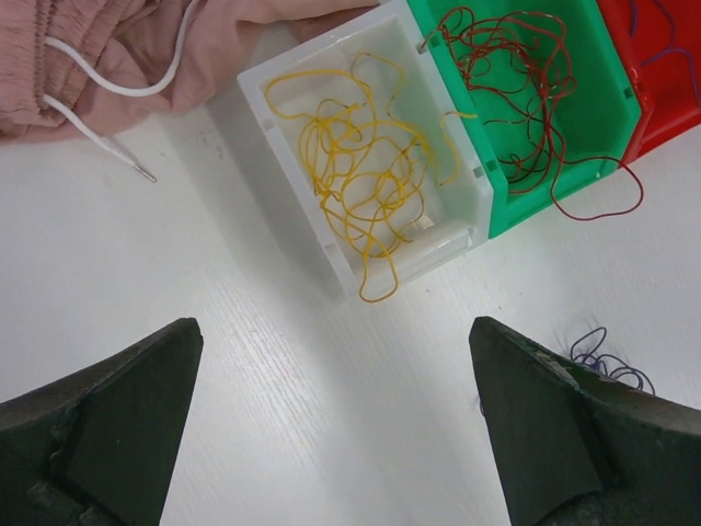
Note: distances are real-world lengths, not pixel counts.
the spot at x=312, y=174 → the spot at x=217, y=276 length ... 111 mm
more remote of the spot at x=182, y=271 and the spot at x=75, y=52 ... the spot at x=182, y=271
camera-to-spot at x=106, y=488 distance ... 86 mm
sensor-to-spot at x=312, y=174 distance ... 370 mm
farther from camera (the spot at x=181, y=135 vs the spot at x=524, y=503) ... the spot at x=181, y=135
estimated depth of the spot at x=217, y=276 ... 377 mm
